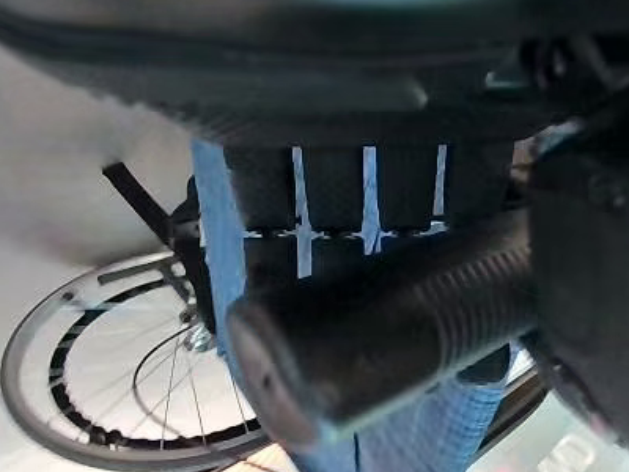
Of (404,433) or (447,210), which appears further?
(404,433)

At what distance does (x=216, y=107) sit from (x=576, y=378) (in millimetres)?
72

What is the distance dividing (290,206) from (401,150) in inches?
1.29

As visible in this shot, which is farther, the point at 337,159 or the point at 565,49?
the point at 337,159

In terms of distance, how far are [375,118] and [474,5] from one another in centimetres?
2.4

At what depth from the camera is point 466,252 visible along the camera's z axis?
0.295 feet

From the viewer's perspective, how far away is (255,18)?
0.050 m

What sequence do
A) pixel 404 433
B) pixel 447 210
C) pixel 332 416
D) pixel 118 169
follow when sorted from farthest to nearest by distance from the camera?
pixel 118 169
pixel 404 433
pixel 447 210
pixel 332 416

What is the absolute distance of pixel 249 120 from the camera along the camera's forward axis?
72 millimetres

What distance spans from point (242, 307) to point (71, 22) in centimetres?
4.8

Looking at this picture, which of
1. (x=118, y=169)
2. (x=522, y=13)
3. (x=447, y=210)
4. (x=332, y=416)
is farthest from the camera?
(x=118, y=169)

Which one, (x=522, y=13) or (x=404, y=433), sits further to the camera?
(x=404, y=433)

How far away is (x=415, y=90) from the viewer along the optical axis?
0.199ft

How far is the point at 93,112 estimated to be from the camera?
78.7cm

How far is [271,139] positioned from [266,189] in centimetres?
3.1

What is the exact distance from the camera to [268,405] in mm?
86

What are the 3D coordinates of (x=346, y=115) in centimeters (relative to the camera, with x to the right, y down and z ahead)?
(0.5, -1.7, 7.0)

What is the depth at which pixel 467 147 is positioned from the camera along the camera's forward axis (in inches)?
3.77

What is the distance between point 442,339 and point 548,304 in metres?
0.019

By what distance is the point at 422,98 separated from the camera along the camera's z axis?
0.207ft

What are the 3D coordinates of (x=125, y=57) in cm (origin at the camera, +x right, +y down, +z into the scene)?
(-1.9, -1.8, 5.6)

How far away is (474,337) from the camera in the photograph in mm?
85

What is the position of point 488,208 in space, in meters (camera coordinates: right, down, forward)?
(0.041, -0.007, 0.109)
